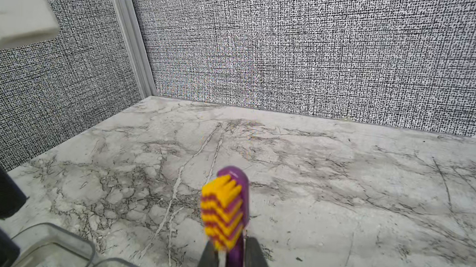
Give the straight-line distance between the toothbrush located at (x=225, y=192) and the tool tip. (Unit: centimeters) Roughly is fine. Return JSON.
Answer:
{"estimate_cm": 3}
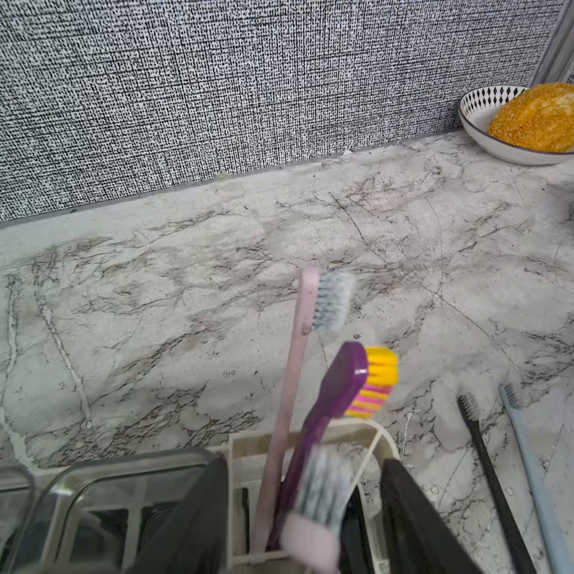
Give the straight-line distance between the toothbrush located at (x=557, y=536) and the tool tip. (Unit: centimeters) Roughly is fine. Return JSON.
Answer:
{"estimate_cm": 22}
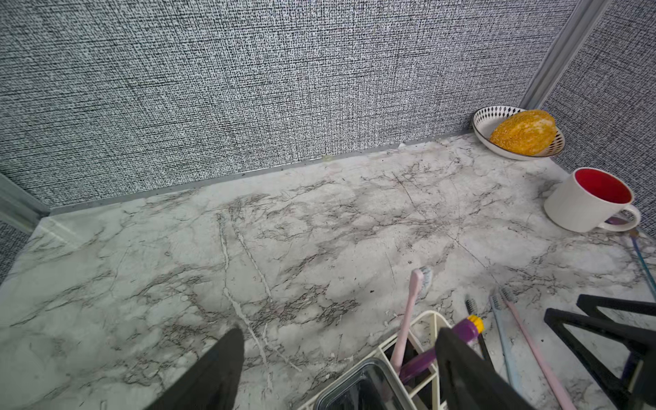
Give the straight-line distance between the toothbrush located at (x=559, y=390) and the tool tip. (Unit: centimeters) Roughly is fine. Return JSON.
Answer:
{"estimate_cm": 37}
